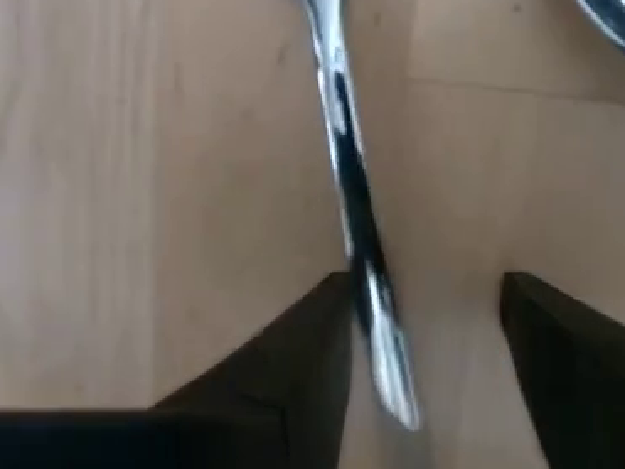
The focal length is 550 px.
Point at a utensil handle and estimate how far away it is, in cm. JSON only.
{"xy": [376, 306], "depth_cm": 9.8}
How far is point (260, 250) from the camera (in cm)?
9.8
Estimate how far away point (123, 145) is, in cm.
9.6
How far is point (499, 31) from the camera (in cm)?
8.7
